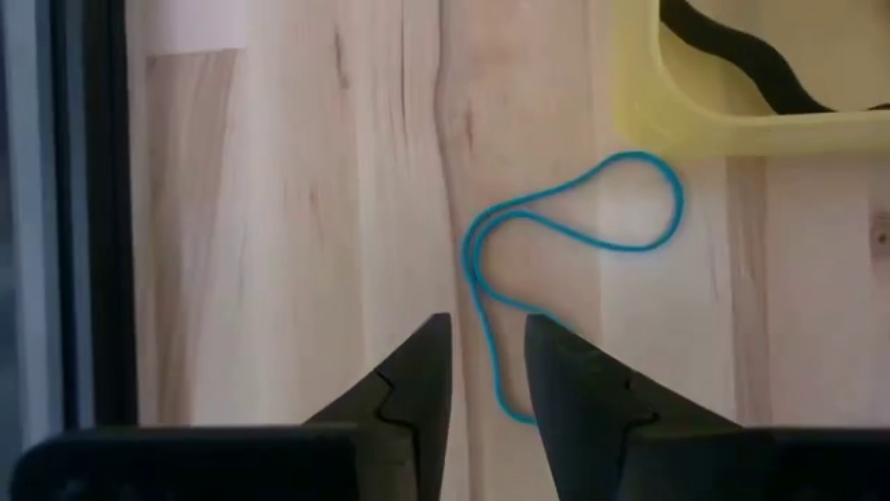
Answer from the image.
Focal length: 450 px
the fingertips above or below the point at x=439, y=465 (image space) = Above.
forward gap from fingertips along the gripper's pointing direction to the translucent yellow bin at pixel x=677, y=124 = 6.1 centimeters.
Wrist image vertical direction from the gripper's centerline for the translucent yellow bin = Up.
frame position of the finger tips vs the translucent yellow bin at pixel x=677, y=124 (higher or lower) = Lower.
